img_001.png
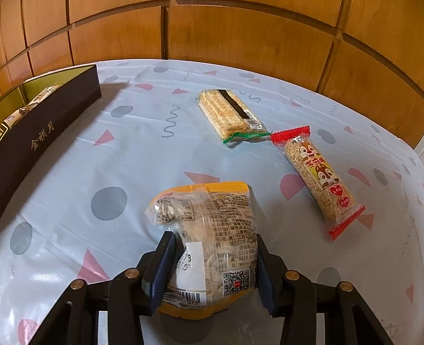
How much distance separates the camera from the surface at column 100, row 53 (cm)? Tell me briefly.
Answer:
Looks like 43 centimeters.
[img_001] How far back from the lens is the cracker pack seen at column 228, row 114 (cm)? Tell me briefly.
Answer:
20 centimeters or so.
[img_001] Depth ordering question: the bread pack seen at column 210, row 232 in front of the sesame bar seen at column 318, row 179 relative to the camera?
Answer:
yes
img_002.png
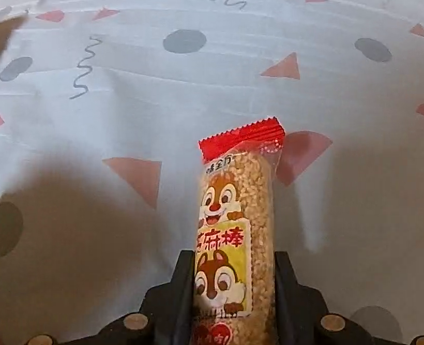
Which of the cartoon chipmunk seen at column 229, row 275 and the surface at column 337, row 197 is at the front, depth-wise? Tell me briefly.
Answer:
The cartoon chipmunk seen at column 229, row 275, it seems.
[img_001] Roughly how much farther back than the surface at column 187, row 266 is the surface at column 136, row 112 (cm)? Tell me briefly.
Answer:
Depth difference is 14 centimeters.
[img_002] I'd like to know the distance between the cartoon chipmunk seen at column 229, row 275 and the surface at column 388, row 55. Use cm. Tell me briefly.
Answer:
Roughly 21 centimeters in a straight line.
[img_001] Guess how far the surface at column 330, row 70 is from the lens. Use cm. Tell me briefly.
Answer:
The camera is 32 centimeters from the surface at column 330, row 70.
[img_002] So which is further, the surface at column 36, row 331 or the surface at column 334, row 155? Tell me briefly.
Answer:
the surface at column 334, row 155
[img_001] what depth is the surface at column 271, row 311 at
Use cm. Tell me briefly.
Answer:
Around 6 centimeters.
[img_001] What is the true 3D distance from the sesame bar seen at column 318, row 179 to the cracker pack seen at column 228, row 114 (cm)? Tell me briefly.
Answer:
Looks like 12 centimeters.
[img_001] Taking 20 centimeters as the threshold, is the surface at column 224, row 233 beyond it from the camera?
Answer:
no
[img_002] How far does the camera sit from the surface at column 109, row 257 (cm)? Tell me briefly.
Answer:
That's 13 centimeters.
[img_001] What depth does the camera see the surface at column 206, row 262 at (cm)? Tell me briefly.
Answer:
I'd estimate 8 centimeters.
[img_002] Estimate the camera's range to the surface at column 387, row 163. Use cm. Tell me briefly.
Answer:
Roughly 15 centimeters from the viewpoint.
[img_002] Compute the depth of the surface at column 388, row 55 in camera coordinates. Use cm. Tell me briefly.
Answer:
Close to 21 centimeters.
